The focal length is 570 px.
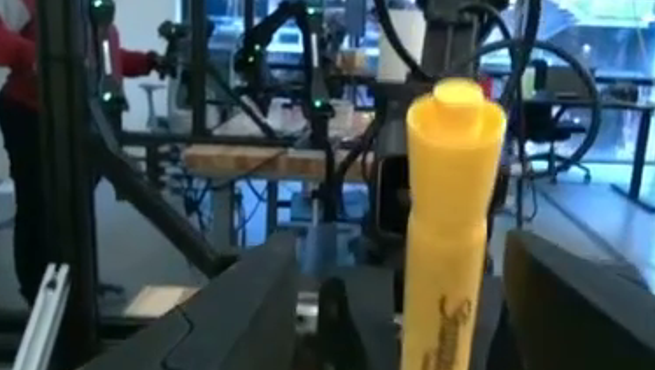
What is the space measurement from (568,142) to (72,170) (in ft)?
15.540

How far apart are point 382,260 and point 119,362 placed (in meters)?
0.224

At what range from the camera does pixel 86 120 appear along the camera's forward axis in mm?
520

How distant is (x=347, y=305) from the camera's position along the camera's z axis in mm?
235

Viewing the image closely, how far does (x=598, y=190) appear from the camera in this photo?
14.761 feet

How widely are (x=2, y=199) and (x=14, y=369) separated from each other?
351.3 centimetres

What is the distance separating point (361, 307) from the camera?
0.235 metres

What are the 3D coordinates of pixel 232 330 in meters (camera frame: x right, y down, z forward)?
(-0.011, 0.017, 0.069)

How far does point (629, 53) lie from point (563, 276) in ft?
17.012

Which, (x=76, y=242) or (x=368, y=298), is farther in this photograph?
(x=76, y=242)

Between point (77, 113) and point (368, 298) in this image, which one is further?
point (77, 113)

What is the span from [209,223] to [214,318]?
1.648 meters

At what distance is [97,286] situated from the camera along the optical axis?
0.570m

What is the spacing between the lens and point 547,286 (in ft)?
0.283

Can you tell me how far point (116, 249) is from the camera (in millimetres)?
2867

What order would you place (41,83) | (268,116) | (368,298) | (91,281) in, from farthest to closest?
(268,116), (91,281), (41,83), (368,298)

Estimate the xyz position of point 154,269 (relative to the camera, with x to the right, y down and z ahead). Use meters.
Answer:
(-0.778, 0.379, 2.645)

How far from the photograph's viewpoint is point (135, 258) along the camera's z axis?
109.20 inches

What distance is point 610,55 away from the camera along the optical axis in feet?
14.829

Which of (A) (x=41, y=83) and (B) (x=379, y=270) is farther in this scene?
(A) (x=41, y=83)

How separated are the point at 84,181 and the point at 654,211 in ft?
14.165

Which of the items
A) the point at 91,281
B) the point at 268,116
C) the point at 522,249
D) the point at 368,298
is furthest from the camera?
the point at 268,116

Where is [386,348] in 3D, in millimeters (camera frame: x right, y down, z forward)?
(22, 60, 214)
